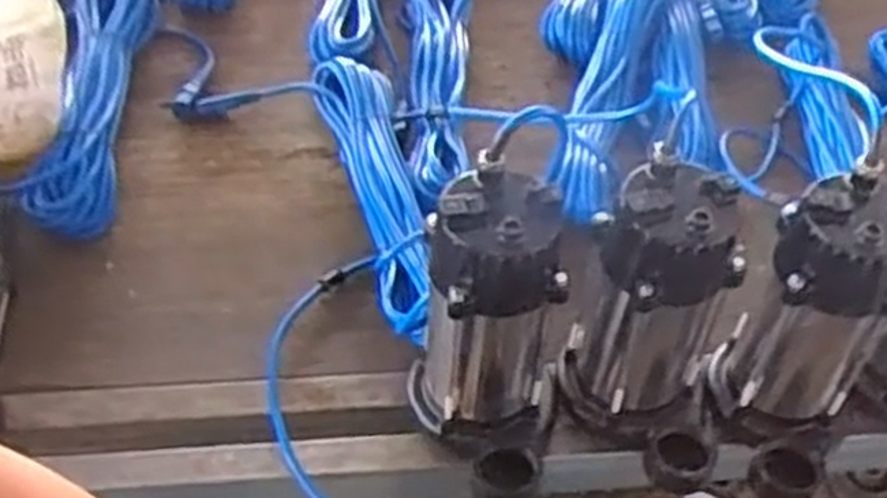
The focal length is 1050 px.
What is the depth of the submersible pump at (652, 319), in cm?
80.2
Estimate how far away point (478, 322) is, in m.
0.731
